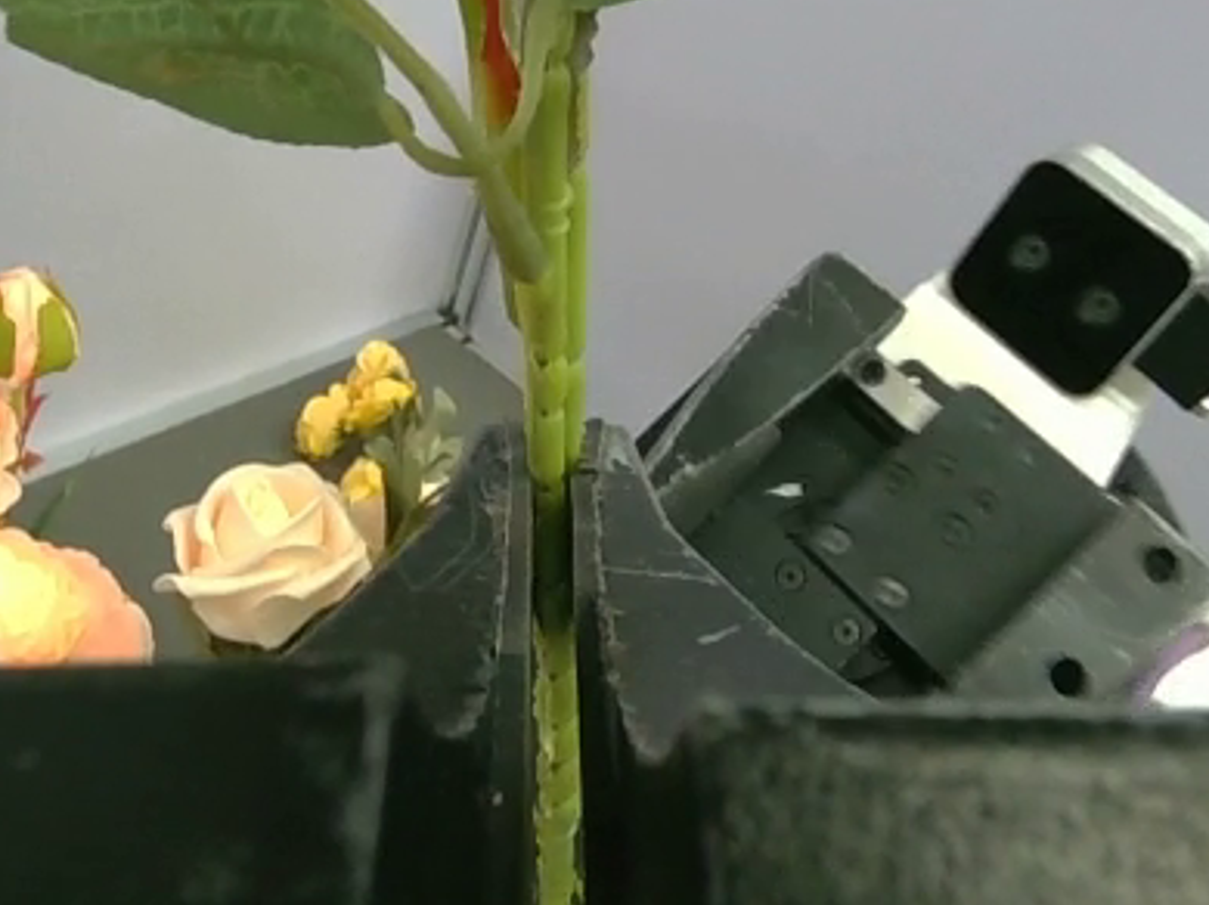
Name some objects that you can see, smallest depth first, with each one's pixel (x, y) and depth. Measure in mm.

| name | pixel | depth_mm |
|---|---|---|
| cream artificial rose | [268, 550] | 269 |
| yellow artificial flower | [364, 481] | 916 |
| yellow artificial flower | [323, 419] | 963 |
| yellow artificial flower | [370, 404] | 972 |
| yellow artificial flower | [376, 361] | 1009 |

